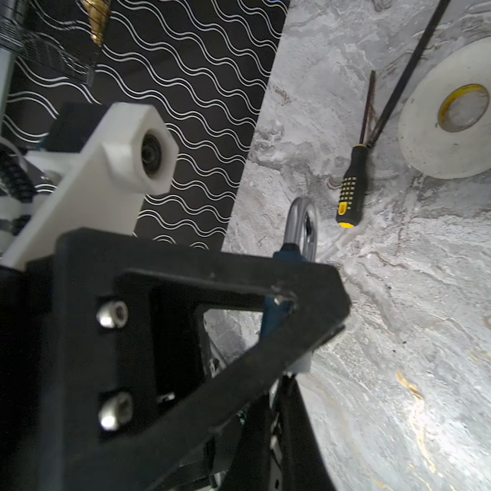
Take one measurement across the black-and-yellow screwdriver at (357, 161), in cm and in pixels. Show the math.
Physical size ~ 19.4 cm
Edges: (347, 227), (371, 71)
Apparent size = sqrt((371 - 347)**2 + (227 - 71)**2) = 158 px
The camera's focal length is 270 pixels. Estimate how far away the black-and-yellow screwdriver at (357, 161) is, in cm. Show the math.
Depth = focal length * physical size / apparent size = 270 * 19.4 / 158 = 33.2 cm
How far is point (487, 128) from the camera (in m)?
0.233
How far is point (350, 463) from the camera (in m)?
0.285
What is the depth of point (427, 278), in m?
0.258
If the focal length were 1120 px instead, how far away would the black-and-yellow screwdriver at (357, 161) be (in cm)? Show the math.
Depth = focal length * physical size / apparent size = 1120 * 19.4 / 158 = 137.5 cm
